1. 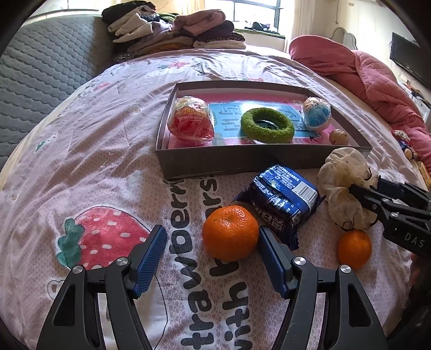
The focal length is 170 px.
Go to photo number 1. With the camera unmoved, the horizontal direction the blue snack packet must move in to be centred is left.
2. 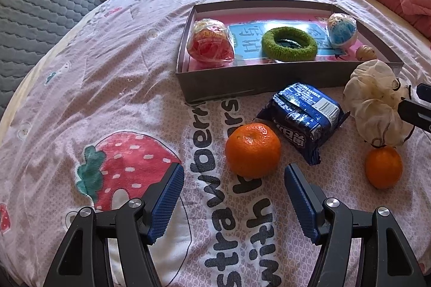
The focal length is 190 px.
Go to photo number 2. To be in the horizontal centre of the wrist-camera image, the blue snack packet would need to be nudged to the left.
